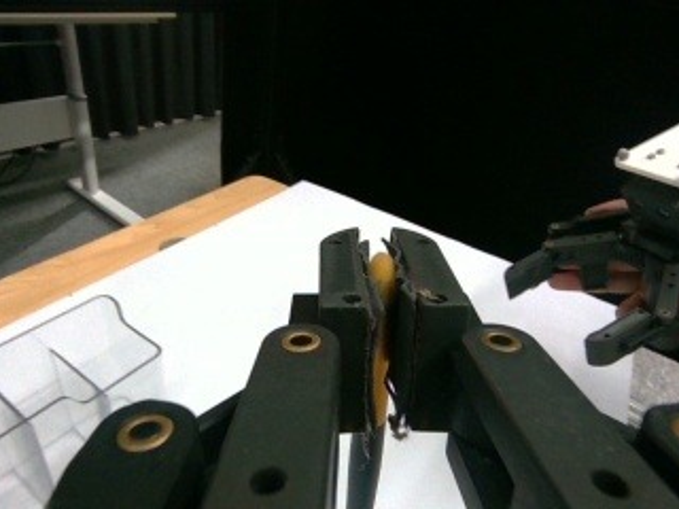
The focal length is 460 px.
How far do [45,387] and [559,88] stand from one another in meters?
1.109

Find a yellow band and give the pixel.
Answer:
(380, 319)

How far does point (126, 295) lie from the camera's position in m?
0.463

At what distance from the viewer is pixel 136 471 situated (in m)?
0.050

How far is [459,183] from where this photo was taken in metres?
1.276

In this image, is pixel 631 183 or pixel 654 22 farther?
pixel 654 22

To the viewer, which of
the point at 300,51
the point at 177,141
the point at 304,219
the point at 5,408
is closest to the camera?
the point at 5,408

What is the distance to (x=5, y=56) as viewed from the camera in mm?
1669

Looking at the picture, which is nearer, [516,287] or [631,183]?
[631,183]

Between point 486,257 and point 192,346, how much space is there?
401 mm

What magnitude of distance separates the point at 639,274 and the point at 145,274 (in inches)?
18.08

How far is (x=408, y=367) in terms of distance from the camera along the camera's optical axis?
0.083 meters

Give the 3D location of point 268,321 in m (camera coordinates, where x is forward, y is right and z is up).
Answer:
(0.465, -0.072, -0.068)

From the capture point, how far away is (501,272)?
602mm

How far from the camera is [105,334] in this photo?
0.316 metres

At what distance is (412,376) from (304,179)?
63.41 inches

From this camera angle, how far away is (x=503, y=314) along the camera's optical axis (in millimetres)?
525

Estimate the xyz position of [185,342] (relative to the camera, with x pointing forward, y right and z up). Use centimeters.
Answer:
(42.3, -14.2, -8.1)
